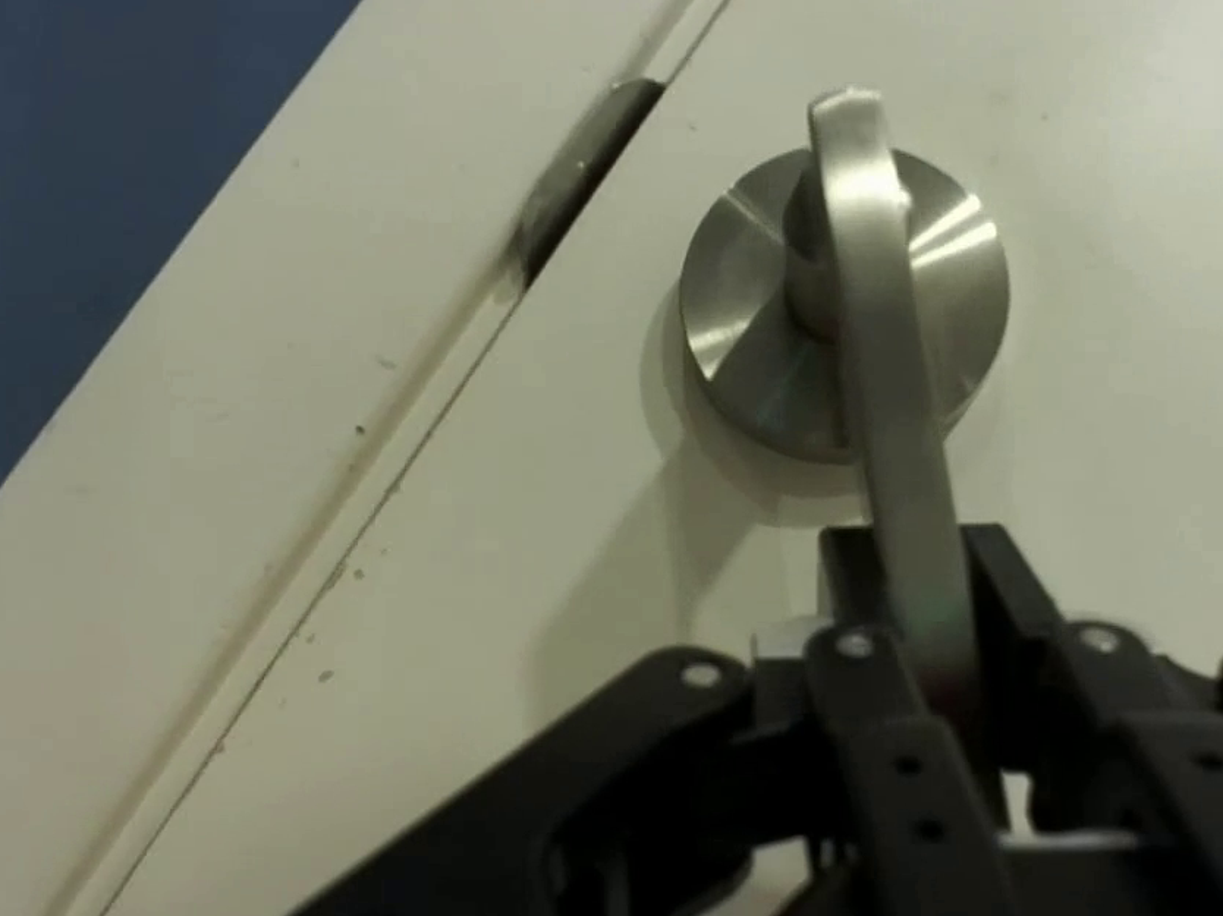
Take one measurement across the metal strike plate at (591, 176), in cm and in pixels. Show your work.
Real size: about 5.3 cm
Edges: (513, 263), (640, 76)
Size in pixels = sqrt((640 - 513)^2 + (263 - 76)^2) = 226 px
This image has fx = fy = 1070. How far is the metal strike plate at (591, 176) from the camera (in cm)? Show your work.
Distance = focal length * real size / size in pixels = 1070 * 5.3 / 226 = 25.1 cm
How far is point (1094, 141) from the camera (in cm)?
24.2
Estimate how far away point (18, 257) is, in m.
0.251
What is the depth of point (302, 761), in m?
0.231
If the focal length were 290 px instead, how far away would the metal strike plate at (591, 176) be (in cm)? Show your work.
Distance = focal length * real size / size in pixels = 290 * 5.3 / 226 = 6.8 cm
